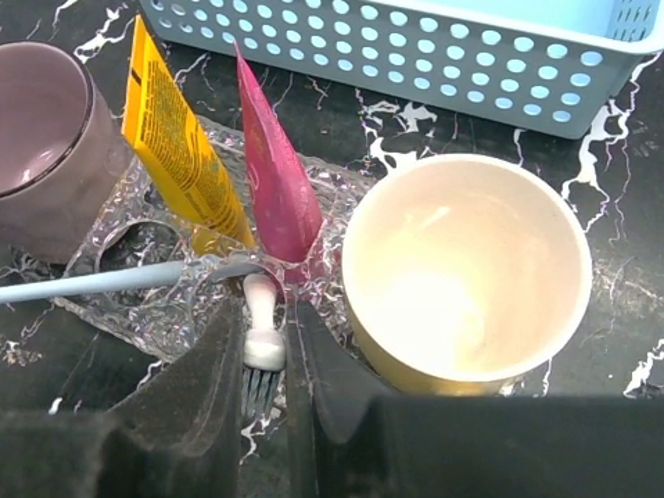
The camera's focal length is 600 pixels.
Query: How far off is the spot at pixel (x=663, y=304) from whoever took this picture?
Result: I'd say 30.4 centimetres.
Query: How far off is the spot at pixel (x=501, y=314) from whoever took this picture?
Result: I'd say 22.1 centimetres.
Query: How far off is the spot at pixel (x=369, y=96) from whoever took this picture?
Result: I'd say 36.1 centimetres.
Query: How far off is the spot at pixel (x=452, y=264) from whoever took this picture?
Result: I'd say 23.2 centimetres.
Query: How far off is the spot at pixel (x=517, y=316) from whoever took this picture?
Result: I'd say 21.2 centimetres.
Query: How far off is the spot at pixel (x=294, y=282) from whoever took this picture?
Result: I'd say 22.8 centimetres.
